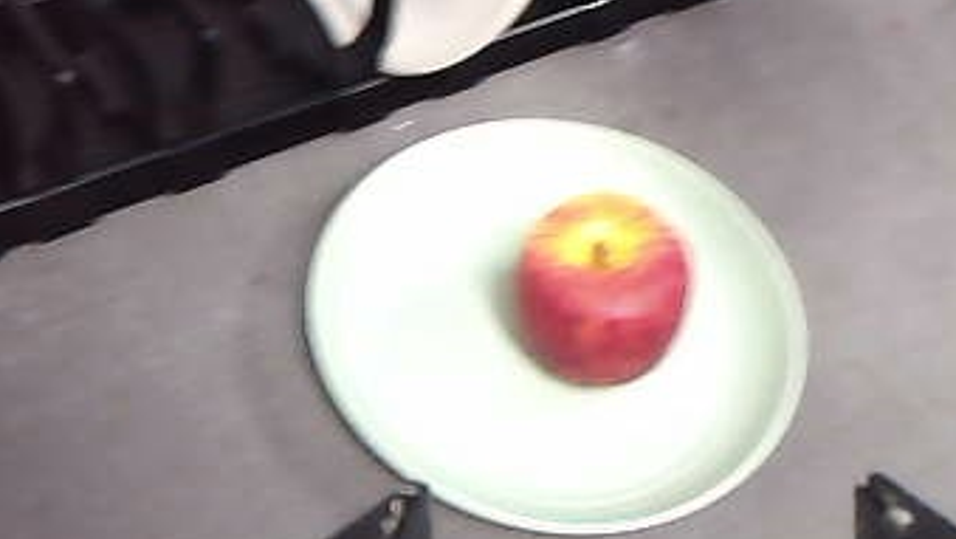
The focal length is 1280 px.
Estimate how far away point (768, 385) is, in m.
0.528
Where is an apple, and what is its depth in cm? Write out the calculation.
Pixel: (604, 269)
Opposite edges: (603, 193), (603, 382)
Size in pixels = 382 - 193 = 189 px
Actual size ≈ 7.7 cm
Depth = focal length · actual size / size in pixels = 1280 · 7.7 / 189 = 52.1 cm
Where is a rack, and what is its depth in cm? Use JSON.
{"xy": [184, 86], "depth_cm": 54.6}
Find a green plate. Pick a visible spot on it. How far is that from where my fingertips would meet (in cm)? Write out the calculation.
Where the fingertips would meet: at (646, 522), depth ≈ 13.3 cm
Green plate: at (430, 373), depth ≈ 51.0 cm
Ahead = object depth - fingertip depth = 51.0 - 13.3 = 37.7 cm
Right of the fingertips ≈ -8.7 cm
Down from the fingertips ≈ 1.7 cm
Straight-line distance = √(ahead² + right² + down²) = √(37.7² + (-8.7)² + 1.7²) = 38.7 cm
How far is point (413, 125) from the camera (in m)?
0.589
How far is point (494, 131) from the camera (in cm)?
56.4
